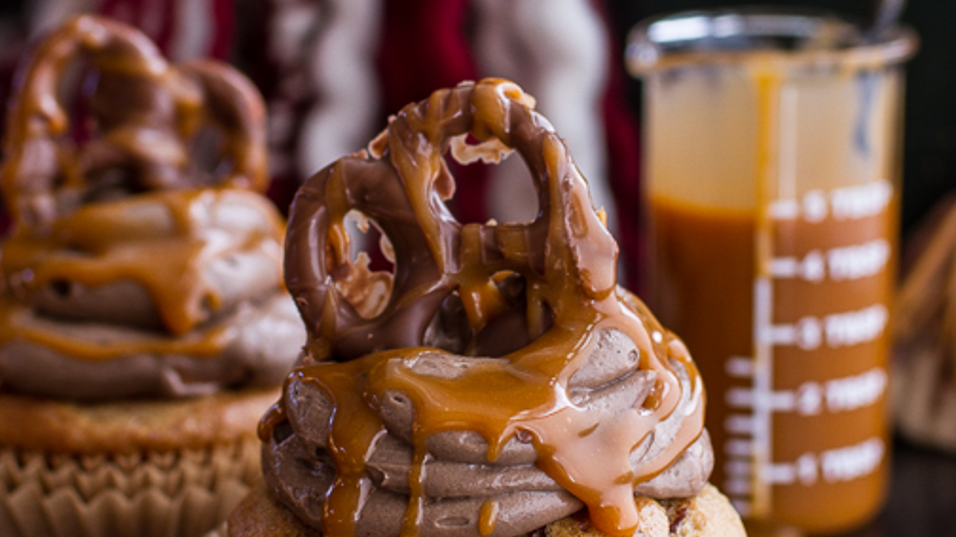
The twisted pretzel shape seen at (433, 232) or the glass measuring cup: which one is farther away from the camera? The glass measuring cup is deeper.
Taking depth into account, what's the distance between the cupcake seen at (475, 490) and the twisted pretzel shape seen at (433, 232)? Looks like 0.034 m.
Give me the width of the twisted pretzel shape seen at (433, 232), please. 0.040 m, roughly.
